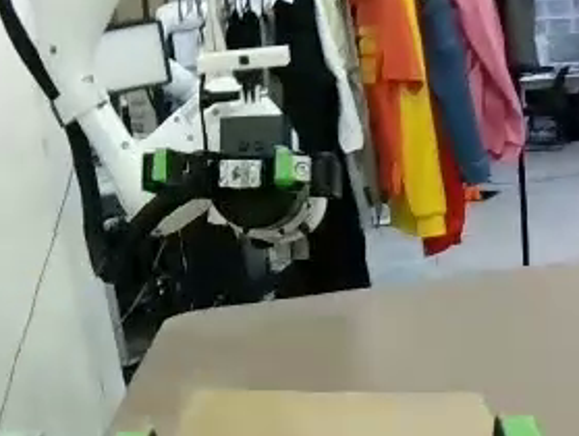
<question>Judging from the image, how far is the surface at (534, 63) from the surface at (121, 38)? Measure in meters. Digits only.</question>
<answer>1.20</answer>
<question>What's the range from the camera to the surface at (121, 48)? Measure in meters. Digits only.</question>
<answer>1.33</answer>
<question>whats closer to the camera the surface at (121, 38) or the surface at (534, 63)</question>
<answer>surface at (121, 38)</answer>
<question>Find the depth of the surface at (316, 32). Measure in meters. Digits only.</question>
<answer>1.87</answer>
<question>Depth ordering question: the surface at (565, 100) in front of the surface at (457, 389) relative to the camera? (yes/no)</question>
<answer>No.</answer>
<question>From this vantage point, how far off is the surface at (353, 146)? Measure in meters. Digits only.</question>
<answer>1.88</answer>
